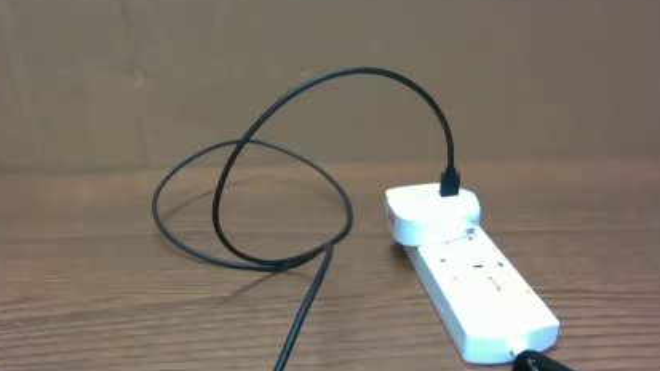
1. Camera-to-pixel <416, 315> range?
Around 37.9 centimeters.
2. quick q: pixel <572, 283> under 72 centimeters from the cam? (yes/no)
Yes.
3. How far is pixel <55, 3> from pixel <604, 261>?
Around 58.1 centimeters.
4. Need depth of pixel <395, 341> from the camera.
Around 35.5 centimeters.
5. Next: depth of pixel <643, 149> minus depth of pixel <286, 247>.
Around 18.8 centimeters.
6. What distance is pixel <55, 3> from the camera at?
Around 52.8 centimeters.
